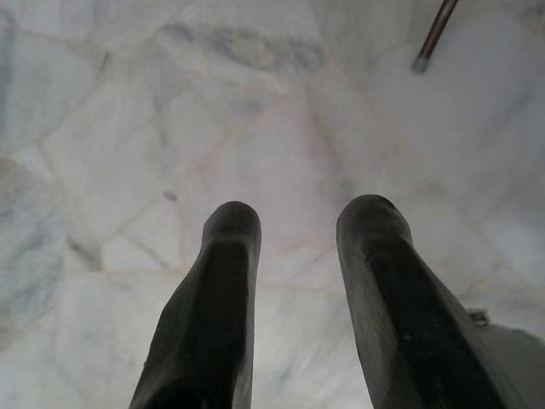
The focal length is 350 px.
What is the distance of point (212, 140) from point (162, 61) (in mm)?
230

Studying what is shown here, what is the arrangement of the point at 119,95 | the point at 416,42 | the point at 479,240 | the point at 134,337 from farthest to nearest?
the point at 119,95
the point at 134,337
the point at 416,42
the point at 479,240

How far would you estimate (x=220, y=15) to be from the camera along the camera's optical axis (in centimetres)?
73.4

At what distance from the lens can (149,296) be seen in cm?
69.3

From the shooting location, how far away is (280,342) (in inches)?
24.69

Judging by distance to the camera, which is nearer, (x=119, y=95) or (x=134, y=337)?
(x=134, y=337)

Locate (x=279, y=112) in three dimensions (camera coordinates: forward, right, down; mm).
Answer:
(673, 8, -177)

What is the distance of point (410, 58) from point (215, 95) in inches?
15.09

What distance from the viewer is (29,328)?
76.1 centimetres

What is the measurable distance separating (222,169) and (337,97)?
26.2 centimetres

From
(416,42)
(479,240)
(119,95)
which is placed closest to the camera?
(479,240)

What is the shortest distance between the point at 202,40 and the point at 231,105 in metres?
0.17

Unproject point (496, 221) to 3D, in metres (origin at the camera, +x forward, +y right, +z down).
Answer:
(0.573, 0.369, 0.030)

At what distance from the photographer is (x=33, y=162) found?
822 millimetres

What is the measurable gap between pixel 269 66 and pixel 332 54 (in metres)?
0.13

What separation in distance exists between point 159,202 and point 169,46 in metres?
0.35

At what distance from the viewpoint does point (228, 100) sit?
700 mm

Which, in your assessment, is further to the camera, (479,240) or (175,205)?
(175,205)

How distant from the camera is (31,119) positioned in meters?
0.84

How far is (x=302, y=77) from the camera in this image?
0.67 meters

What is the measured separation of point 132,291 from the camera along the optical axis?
2.307 feet

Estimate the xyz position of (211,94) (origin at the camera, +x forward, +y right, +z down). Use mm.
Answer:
(711, -132, -225)

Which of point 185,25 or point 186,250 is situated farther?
point 185,25
